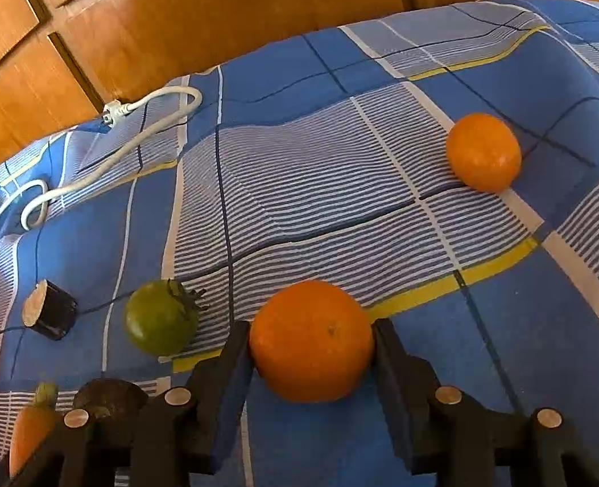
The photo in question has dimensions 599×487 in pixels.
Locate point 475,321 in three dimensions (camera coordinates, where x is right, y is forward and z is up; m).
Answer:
(0.063, 0.112, -0.028)

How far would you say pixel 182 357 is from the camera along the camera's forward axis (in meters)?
0.143

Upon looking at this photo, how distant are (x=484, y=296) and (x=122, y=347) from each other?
16.7 cm

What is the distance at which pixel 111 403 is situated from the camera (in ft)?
0.373

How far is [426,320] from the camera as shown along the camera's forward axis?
0.119m

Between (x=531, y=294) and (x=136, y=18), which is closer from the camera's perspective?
(x=531, y=294)

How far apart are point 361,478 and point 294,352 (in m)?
0.048

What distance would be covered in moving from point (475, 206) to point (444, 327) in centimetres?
6.1

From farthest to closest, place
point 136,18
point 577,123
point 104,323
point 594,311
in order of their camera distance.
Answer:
point 136,18 > point 104,323 > point 577,123 > point 594,311

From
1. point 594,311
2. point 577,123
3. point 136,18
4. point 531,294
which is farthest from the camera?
point 136,18

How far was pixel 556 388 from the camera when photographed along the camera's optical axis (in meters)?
0.079

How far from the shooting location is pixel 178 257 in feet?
0.596

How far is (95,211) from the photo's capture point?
0.235m

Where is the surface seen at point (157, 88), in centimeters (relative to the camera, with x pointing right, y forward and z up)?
(-17.0, 36.0, 18.2)

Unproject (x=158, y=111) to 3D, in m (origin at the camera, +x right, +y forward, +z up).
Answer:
(-0.132, 0.291, 0.121)

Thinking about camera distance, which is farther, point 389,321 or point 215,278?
point 215,278

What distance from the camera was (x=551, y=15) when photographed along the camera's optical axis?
0.778 ft

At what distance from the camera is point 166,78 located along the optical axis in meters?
0.354

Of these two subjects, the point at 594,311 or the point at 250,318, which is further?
the point at 250,318

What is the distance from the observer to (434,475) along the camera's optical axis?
0.084 metres

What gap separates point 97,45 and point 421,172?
374mm

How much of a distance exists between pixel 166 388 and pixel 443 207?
147 mm

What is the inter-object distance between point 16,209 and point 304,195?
0.367 m
